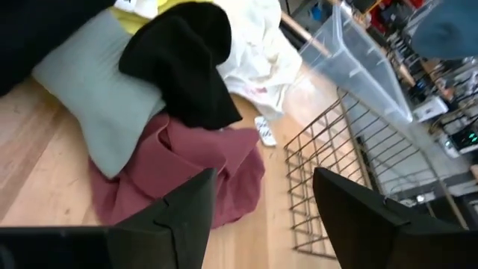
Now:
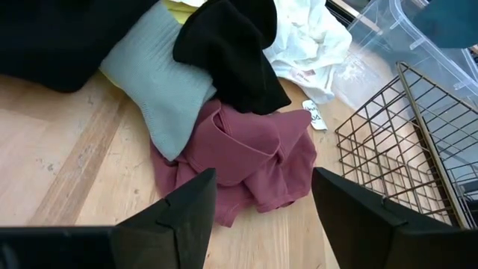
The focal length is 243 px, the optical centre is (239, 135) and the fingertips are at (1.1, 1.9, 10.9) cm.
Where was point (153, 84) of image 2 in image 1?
[95, 96]
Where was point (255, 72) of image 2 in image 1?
[203, 89]
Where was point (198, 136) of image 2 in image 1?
[141, 152]
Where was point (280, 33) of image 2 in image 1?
[234, 51]
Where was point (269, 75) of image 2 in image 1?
[220, 91]
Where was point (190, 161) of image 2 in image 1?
[132, 178]
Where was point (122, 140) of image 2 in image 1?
[55, 155]
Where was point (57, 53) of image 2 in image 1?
out of view
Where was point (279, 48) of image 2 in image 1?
[233, 65]
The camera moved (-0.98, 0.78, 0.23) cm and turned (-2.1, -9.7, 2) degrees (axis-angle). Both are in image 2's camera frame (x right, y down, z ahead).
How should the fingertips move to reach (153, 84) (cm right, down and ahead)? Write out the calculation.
Match in image 1: (95, 96)
Lens distortion: small
Without the rotation = (95, 96) rotated by (2.1, 9.7, -2) degrees = (144, 94)
Shift in y = 94 - 84 = 10 px
Pixels from centre = 94 - 135 = -41 px
Depth = (focal length · move down - pixels from centre · move ahead) / shift = (243 · 0.78 - (-41) · 0.23) / 10 = (189.54 - (-9.43)) / 10 = 198.97 / 10 = 19.9 cm
Right of the camera = (x - centre x) · depth / focal length = (153 - 239) · 19.9 / 243 = -7.0 cm
Down from the camera = (y - centre y) · depth / focal length = (84 - 135) · 19.9 / 243 = -4.2 cm
Offset = (right, down, depth) - fingertips = (-7.0, -4.2, 19.9) - (1.1, 1.9, 10.9) = (-8.1, -6.1, 9.0) cm
Between the fingers? no
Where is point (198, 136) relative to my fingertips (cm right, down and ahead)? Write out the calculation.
Match in image 1: (141, 152)
Lens distortion: small
Without the rotation = (141, 152) rotated by (2.1, 9.7, -2) degrees = (187, 145)
Shift in x = 187 - 198 = -11 px
Pixels from centre = 187 - 239 = -52 px
Depth = (focal length · move right - pixels from centre · move ahead) / shift = (243 · (-0.98) - (-52) · 0.23) / (-11) = (-238.14 - (-11.96)) / (-11) = -226.18 / (-11) = 20.6 cm
Right of the camera = (x - centre x) · depth / focal length = (198 - 239) · 20.6 / 243 = -3.5 cm
Down from the camera = (y - centre y) · depth / focal length = (136 - 135) · 20.6 / 243 = 0.1 cm
Offset = (right, down, depth) - fingertips = (-3.5, 0.1, 20.6) - (1.1, 1.9, 10.9) = (-4.6, -1.8, 9.7) cm
Between the fingers? no
